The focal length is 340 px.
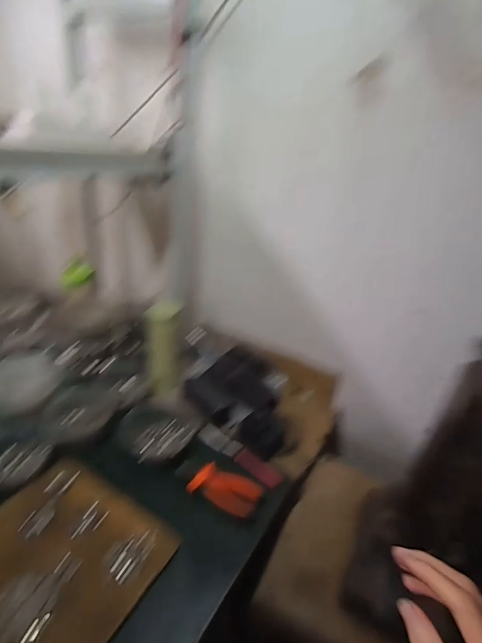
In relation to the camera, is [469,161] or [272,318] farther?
[272,318]

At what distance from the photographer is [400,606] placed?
0.26 m

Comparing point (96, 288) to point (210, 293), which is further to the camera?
point (96, 288)

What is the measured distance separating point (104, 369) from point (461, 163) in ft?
2.50

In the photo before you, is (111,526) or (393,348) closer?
(111,526)

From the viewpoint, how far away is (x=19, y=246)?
4.257ft

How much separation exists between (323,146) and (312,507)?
0.64m

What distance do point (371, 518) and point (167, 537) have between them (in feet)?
1.00

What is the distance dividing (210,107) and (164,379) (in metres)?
0.56

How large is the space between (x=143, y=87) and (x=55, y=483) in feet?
2.90

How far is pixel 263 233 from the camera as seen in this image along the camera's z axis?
73.8 centimetres

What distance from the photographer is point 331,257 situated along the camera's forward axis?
677mm

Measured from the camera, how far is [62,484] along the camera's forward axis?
54.3 centimetres

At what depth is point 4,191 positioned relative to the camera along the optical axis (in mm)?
1220

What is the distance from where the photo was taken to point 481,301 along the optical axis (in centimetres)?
54.6

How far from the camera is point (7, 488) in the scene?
525mm

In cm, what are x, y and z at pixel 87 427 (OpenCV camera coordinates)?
(-28.6, 19.7, 61.8)

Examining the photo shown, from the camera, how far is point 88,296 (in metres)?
1.00

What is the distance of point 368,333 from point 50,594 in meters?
0.63

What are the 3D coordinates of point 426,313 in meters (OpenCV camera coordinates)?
(0.322, -0.012, 0.596)

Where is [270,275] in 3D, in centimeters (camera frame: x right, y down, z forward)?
(6.5, -10.1, 75.6)

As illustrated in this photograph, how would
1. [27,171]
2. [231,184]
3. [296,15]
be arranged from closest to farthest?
[296,15]
[231,184]
[27,171]

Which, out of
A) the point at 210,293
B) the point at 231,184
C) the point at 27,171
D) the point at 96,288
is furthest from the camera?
the point at 27,171
